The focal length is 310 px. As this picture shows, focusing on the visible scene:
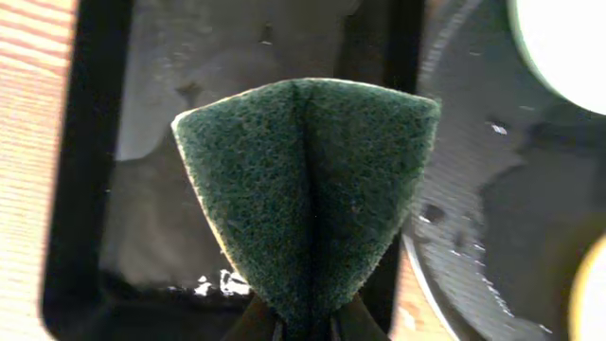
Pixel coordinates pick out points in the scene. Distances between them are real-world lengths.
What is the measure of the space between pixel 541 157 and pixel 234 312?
24.8 cm

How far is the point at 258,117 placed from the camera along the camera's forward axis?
74 millimetres

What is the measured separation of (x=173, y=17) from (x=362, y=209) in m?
0.198

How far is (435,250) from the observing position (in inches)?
8.62

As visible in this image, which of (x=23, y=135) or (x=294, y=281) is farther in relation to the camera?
(x=23, y=135)

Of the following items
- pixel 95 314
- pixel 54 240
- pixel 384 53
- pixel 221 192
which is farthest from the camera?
pixel 384 53

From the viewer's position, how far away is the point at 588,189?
0.232 meters

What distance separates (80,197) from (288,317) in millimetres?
166

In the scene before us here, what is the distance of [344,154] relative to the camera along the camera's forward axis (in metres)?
0.074

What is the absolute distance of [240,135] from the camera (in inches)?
2.82

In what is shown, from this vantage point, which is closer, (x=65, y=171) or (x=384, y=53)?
(x=65, y=171)

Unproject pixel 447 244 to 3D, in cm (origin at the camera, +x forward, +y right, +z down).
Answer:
(22.0, 10.2, 5.2)

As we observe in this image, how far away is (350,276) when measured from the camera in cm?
7.0

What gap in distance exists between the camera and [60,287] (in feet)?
0.546

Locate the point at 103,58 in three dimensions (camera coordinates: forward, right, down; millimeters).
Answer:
(179, -119, -67)

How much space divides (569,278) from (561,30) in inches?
7.17

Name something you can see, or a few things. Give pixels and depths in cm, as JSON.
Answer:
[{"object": "rectangular black tray", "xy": [65, 189], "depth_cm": 16.2}, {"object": "dark green scouring sponge", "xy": [308, 189], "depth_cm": 7.7}]

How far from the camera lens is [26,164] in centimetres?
19.2
